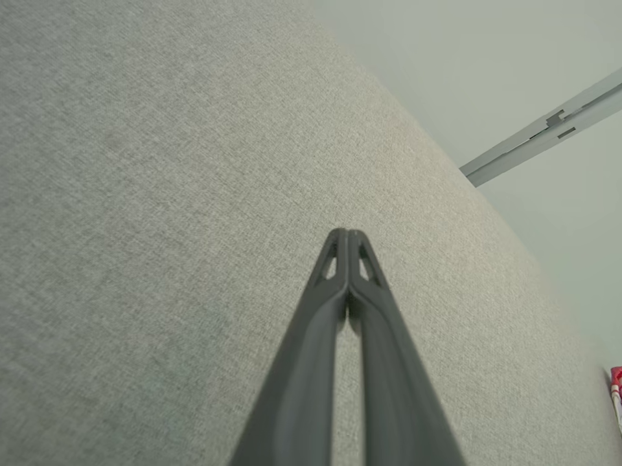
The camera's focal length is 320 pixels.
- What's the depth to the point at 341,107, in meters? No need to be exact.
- Around 0.26m
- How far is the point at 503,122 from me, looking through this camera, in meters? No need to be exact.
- Around 0.61m
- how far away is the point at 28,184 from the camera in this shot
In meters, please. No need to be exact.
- Around 0.12m
